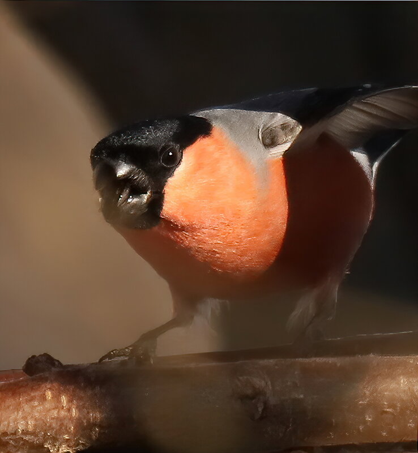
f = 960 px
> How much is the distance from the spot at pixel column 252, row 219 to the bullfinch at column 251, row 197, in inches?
0.2 inches
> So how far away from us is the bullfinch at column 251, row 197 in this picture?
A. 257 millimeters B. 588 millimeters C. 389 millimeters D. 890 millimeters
A
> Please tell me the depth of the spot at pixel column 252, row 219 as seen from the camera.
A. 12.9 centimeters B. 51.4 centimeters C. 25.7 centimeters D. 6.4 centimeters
C
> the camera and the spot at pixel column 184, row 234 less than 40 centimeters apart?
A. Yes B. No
A
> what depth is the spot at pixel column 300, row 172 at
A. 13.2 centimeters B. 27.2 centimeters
B
